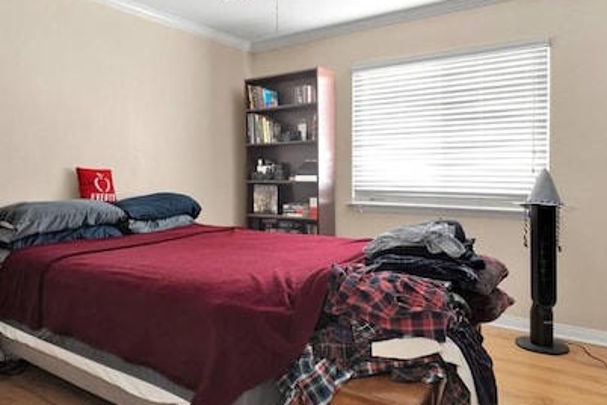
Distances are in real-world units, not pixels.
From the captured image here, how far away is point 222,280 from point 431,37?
9.73ft

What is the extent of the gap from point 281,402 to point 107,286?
87 centimetres

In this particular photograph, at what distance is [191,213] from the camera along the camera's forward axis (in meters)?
3.65

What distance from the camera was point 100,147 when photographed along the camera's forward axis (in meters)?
3.39

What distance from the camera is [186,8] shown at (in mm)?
3698

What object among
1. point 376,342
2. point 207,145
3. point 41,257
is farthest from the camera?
point 207,145

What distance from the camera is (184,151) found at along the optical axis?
415cm

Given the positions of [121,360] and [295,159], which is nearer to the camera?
[121,360]

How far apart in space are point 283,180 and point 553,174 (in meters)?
2.19

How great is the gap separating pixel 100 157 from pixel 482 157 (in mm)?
2936

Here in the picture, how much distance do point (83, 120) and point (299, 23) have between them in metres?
2.10

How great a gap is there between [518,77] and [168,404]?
3242mm

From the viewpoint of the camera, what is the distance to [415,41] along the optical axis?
394 centimetres

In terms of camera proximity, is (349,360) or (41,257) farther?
(41,257)

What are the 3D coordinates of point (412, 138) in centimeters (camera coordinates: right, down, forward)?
(91, -55, 402)

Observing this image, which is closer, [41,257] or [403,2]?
[41,257]

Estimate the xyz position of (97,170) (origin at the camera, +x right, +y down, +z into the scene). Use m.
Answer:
(-1.55, -0.24, 3.32)

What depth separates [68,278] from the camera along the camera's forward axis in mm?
2096

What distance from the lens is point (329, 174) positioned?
4.29 m

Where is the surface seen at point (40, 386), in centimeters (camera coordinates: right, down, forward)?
(-144, 100, 243)

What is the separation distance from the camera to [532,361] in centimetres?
305

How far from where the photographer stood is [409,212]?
4041mm

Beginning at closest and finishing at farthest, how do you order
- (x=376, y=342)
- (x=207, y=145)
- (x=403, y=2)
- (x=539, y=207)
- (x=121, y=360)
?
(x=376, y=342) < (x=121, y=360) < (x=539, y=207) < (x=403, y=2) < (x=207, y=145)
